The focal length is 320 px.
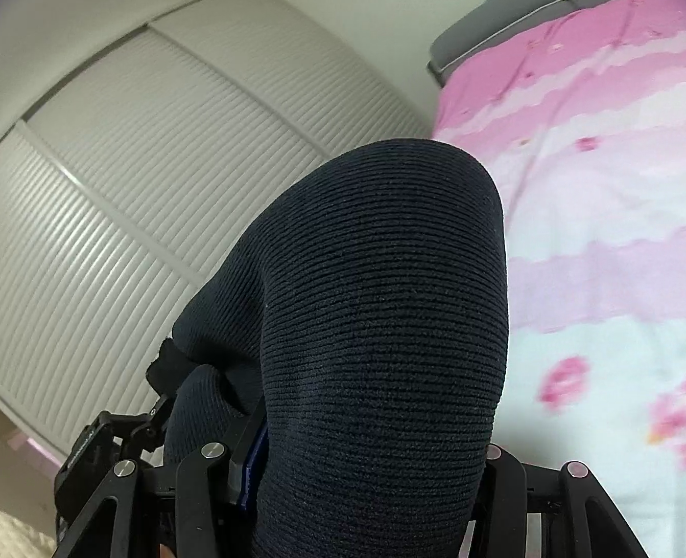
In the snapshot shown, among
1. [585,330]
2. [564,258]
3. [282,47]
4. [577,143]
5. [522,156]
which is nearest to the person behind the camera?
[585,330]

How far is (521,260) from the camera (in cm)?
46.0

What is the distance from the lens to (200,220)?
1125mm

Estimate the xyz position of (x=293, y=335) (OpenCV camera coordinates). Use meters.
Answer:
(-0.012, 0.014, 0.077)

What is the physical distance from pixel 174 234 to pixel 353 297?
1184mm

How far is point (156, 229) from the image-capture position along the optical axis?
39.88 inches

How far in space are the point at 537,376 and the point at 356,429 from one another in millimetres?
372

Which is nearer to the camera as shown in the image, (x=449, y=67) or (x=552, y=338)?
(x=552, y=338)

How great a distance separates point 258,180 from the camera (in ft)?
4.288

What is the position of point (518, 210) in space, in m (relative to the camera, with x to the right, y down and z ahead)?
(0.327, -0.134, 0.514)

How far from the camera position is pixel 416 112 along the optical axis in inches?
78.47

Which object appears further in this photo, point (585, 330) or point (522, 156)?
point (522, 156)

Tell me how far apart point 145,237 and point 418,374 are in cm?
119.5

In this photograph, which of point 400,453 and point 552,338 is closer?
point 400,453

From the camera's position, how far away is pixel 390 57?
169.5 cm

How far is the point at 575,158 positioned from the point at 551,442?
1.643 ft

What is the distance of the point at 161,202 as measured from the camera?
1041 millimetres

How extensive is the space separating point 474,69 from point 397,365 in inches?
56.11

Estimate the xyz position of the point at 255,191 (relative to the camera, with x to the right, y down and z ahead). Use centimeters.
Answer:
(-38.0, -38.4, 129.1)

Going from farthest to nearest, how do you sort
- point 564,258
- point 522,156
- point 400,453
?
point 522,156 > point 564,258 > point 400,453

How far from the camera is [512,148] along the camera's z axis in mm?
649

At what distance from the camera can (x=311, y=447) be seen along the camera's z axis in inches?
2.48
